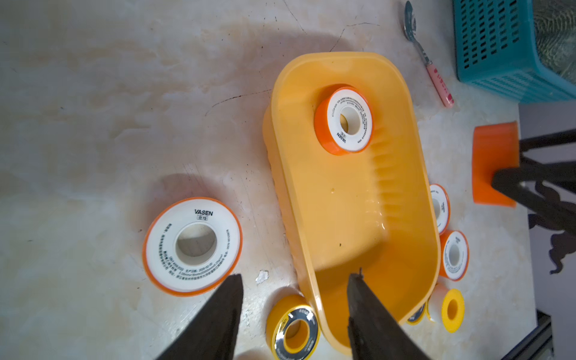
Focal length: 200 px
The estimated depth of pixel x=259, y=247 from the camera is 20.3 centimeters.
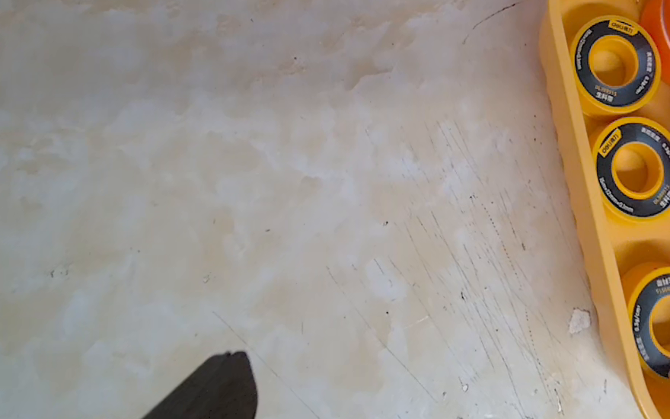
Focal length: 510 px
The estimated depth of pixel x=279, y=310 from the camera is 28.8 centimeters.
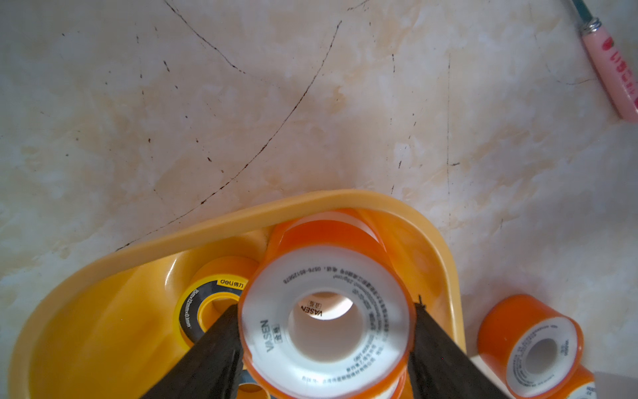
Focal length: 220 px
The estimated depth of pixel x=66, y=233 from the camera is 12.2 centimeters.
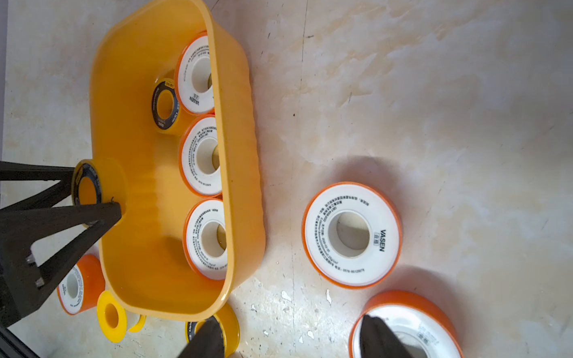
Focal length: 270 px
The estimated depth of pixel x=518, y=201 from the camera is 16.8 centimeters.
